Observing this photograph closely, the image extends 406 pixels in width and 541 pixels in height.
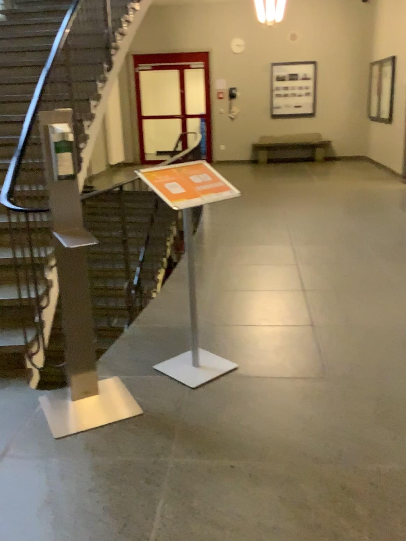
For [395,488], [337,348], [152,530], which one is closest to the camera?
[152,530]

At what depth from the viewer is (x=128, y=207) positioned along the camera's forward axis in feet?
11.6

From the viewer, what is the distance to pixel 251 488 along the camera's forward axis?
202 centimetres

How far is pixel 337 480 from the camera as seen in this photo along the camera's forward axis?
2.04m

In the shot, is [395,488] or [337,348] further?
[337,348]

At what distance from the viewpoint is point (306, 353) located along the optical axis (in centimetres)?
307

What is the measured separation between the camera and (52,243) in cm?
260

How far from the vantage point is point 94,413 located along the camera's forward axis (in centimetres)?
252

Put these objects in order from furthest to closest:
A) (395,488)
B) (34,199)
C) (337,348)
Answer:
1. (337,348)
2. (34,199)
3. (395,488)

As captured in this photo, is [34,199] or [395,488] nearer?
[395,488]

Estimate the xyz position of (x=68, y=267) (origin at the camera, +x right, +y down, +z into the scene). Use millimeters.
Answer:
(-601, -15, 2472)

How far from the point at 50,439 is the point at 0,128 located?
3062 millimetres

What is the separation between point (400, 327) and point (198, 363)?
1.29m

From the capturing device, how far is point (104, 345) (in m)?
3.11

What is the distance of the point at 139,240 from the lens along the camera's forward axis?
370cm

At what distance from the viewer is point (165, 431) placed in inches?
94.1

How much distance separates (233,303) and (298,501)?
1.97 meters

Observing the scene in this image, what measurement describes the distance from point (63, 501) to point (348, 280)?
284 centimetres

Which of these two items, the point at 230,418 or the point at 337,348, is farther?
the point at 337,348

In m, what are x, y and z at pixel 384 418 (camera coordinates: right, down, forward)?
(0.79, 0.65, 2.42)

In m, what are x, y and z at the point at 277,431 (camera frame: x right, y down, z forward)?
(0.32, 0.68, 2.37)

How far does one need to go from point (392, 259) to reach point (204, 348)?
2.22m

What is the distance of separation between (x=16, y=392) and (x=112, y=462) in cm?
83
